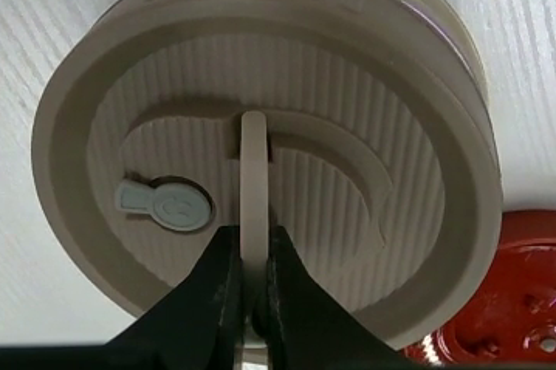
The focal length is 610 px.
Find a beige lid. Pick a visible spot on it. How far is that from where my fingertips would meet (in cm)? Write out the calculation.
Where the fingertips would meet: at (251, 238), depth ≈ 14.9 cm
Beige lid: at (304, 28), depth ≈ 11.9 cm
Forward = object depth - fingertip depth = 11.9 - 14.9 = -3.0 cm
Right of the fingertips ≈ 1.0 cm
Down from the fingertips ≈ -4.5 cm
Distance = √(forward² + right² + down²) = √((-3.0)² + 1.0² + (-4.5)²) = 5.5 cm
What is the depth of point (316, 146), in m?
0.134
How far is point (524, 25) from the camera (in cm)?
19.4
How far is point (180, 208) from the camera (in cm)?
14.5
